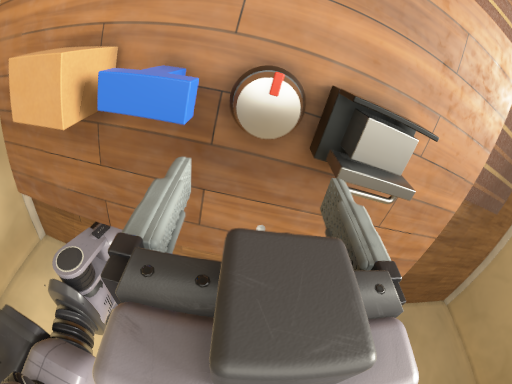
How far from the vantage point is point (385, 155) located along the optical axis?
0.274 metres

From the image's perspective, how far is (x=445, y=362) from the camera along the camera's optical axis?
4.717ft

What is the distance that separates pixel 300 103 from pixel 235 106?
3.36 inches

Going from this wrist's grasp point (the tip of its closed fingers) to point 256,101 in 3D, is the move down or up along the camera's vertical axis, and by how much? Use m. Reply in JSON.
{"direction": "up", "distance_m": 0.110}

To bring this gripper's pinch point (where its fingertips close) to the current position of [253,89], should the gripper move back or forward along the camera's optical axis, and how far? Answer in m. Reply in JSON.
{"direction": "forward", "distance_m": 0.116}

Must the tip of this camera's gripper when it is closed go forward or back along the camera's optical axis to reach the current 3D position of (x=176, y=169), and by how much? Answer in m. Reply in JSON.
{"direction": "back", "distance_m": 0.027}

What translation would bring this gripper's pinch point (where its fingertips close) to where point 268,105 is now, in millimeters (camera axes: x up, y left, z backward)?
(105, -13, -125)

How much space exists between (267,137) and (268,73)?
0.087 metres

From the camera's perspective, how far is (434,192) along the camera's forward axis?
40.9 centimetres

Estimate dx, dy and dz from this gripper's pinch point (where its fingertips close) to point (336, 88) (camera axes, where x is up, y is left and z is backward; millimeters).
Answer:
(139, -110, -132)

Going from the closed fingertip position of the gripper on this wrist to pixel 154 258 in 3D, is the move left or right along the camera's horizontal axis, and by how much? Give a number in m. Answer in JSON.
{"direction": "left", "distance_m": 0.036}

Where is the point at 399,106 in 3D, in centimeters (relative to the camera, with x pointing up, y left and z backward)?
(14.2, -23.8, -31.8)

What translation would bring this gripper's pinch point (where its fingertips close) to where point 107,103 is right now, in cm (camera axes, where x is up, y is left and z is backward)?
(9.9, 17.8, -6.4)

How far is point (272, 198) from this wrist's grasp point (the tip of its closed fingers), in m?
0.270

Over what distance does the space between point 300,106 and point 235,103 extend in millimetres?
85

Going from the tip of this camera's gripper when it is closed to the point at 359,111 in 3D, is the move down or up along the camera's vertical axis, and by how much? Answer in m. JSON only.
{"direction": "up", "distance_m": 0.101}

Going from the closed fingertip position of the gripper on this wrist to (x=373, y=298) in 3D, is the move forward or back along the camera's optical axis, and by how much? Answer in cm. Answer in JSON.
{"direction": "back", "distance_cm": 9.2}

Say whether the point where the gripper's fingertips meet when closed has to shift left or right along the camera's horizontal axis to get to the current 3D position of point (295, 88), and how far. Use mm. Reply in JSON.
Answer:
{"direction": "right", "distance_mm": 49}

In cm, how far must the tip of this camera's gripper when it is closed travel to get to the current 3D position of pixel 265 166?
23.5

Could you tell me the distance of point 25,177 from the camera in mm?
410
